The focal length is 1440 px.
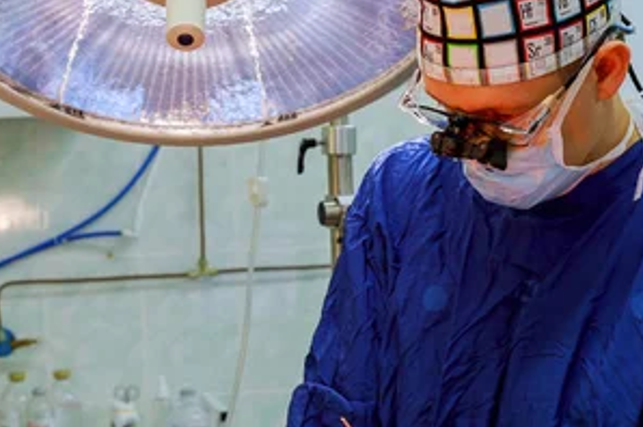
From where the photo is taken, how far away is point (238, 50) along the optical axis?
37.4 inches

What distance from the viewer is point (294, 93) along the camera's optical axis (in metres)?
0.95

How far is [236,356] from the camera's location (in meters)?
3.26

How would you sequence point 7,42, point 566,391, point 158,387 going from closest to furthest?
point 7,42 → point 566,391 → point 158,387

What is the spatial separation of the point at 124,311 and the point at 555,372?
6.29 ft

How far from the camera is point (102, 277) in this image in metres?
3.23

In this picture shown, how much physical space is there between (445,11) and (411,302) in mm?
401

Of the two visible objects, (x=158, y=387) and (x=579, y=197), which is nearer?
(x=579, y=197)

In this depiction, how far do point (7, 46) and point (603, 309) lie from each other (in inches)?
30.0

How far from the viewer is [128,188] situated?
3.22 metres

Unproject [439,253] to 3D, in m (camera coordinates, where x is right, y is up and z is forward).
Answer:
(0.13, -0.04, 1.58)

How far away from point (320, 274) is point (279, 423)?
0.35 metres

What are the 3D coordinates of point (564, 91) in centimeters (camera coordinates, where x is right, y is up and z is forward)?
(23, 12, 137)

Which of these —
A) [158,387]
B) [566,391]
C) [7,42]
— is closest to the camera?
[7,42]

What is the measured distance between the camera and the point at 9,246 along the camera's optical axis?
3206 millimetres

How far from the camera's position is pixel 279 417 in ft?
10.7

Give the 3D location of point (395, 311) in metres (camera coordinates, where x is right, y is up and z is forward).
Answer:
(0.08, -0.11, 1.57)

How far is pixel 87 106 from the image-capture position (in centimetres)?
94

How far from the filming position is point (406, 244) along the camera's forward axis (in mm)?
1610

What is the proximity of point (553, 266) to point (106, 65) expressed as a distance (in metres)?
0.70

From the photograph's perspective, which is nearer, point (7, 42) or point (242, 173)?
point (7, 42)

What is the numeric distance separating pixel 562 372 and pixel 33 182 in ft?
6.55
